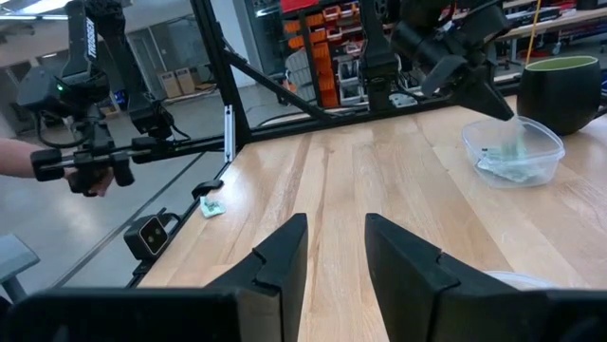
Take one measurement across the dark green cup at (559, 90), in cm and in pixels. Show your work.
True size ≈ 12.2 cm
Edges: (555, 58), (565, 134)
Size in pixels = sqrt((565 - 555)^2 + (134 - 58)^2) = 77 px
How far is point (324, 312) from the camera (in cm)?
28.5
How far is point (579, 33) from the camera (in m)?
3.024
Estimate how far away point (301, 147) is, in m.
0.687
